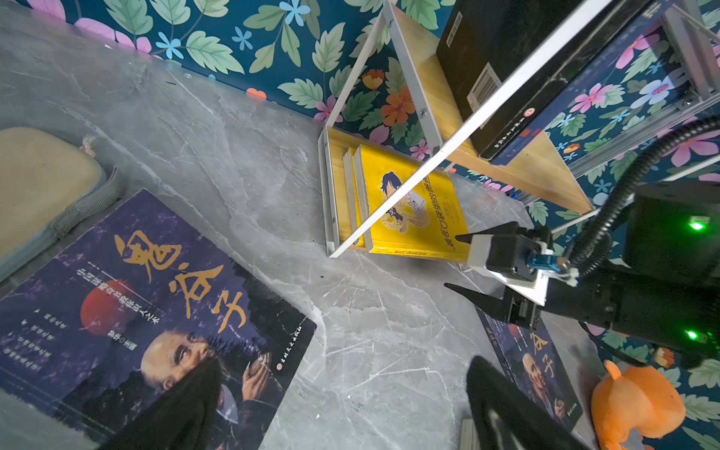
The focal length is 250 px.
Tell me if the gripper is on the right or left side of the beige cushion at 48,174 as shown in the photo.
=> right
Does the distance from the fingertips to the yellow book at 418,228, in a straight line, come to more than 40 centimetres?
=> no
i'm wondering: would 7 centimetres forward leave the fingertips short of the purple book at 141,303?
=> yes
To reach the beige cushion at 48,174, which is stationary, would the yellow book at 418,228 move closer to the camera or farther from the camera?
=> closer
